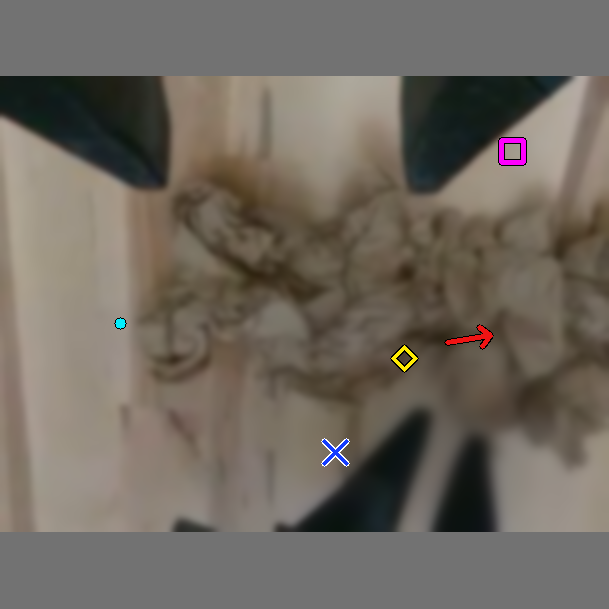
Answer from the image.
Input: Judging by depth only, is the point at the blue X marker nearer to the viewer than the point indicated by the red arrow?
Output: No
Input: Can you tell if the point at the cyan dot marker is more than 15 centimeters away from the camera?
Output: Yes
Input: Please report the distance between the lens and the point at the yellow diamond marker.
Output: 32.1 centimeters
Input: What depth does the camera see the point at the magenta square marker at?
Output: 29.6 centimeters
